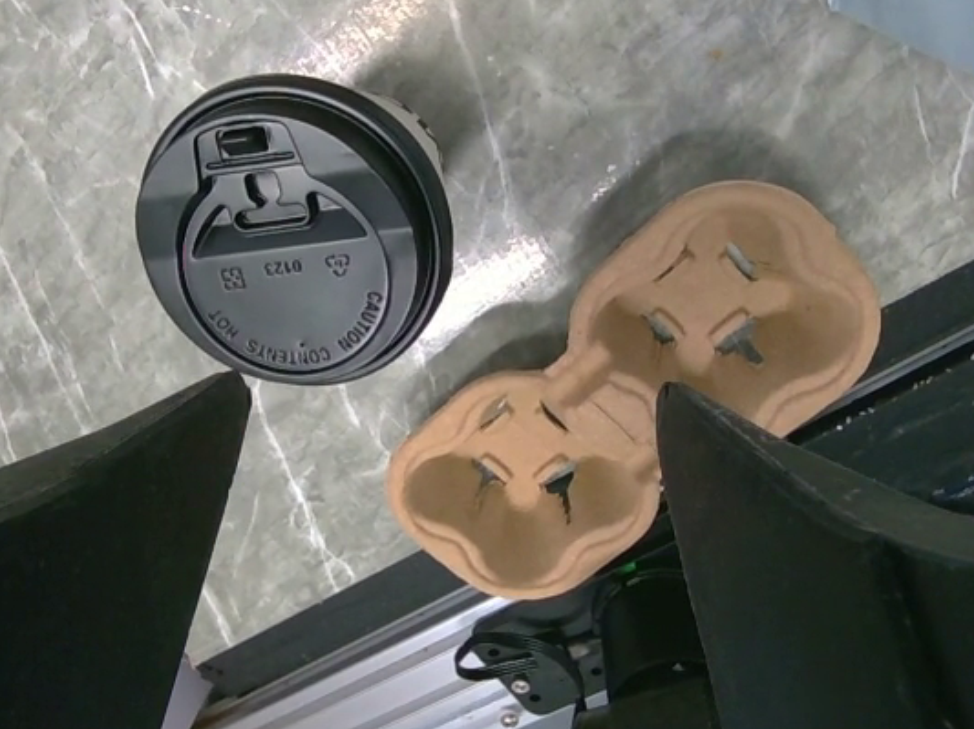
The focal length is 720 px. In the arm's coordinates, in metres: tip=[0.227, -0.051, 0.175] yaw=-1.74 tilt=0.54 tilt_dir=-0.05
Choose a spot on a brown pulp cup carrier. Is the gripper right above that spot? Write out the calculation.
Brown pulp cup carrier: pixel (737, 298)
Where the gripper would land: (494, 215)
Error right in the picture ~ 0.106 m
Error up in the picture ~ -0.035 m
Picture right, in the arm's axes = (cos(yaw), sin(yaw)) = (cos(-1.74), sin(-1.74)) = (-0.168, -0.986)
Picture up, in the arm's axes = (-sin(yaw), cos(yaw)) = (0.986, -0.168)
Move = error right * picture right + error up * picture up = 0.106 * (-0.168, -0.986) + (-0.035) * (0.986, -0.168) = (-0.052, -0.099) m
Goal = tip + move = (0.227, -0.051) + (-0.052, -0.099) = (0.175, -0.150) m
Distance to move = sqrt((-0.052)**2 + (-0.099)**2) = 0.112 m
Lined up (within 0.02 m)? 0.112 >= 0.02, so no
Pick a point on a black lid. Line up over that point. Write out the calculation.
Black lid: pixel (293, 216)
Where the gripper would land: (494, 215)
Error right in the picture ~ -0.048 m
Error up in the picture ~ 0.024 m
Picture right, in the arm's axes = (cos(yaw), sin(yaw)) = (cos(-1.74), sin(-1.74)) = (-0.168, -0.986)
Picture up, in the arm's axes = (-sin(yaw), cos(yaw)) = (0.986, -0.168)
Move = error right * picture right + error up * picture up = -0.048 * (-0.168, -0.986) + 0.024 * (0.986, -0.168) = (0.032, 0.043) m
Goal = tip + move = (0.227, -0.051) + (0.032, 0.043) = (0.259, -0.008) m
Distance to move = sqrt(0.032**2 + 0.043**2) = 0.054 m
Lined up before the move (within 0.02 m)? 0.054 >= 0.02, so no
